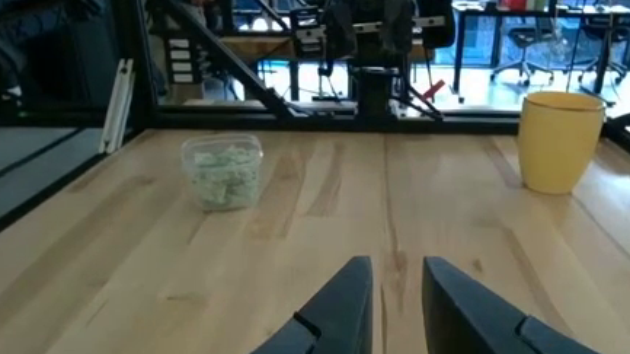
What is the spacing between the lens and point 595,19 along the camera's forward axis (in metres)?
3.678

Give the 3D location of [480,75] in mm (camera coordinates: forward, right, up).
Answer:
(4209, 1506, 921)

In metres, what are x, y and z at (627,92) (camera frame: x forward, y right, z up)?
(3.858, 2.698, 0.733)

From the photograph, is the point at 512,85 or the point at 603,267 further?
the point at 512,85

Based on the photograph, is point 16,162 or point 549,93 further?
point 16,162

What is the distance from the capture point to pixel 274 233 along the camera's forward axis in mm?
457

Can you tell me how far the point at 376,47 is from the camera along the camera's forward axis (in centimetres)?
56.0

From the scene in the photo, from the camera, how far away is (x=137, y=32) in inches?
28.35

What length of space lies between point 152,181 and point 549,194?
1.522 feet

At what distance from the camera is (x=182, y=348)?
1.047ft

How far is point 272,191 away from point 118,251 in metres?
0.175

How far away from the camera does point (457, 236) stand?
0.439m

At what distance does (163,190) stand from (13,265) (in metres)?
0.171

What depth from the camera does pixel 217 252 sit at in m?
0.429

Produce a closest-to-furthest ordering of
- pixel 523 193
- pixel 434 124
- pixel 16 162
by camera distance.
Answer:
pixel 523 193 < pixel 16 162 < pixel 434 124

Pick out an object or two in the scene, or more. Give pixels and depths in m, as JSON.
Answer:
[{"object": "table", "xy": [482, 248], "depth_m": 0.418}]

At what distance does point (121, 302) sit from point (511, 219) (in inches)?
14.38

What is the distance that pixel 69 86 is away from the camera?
896 millimetres
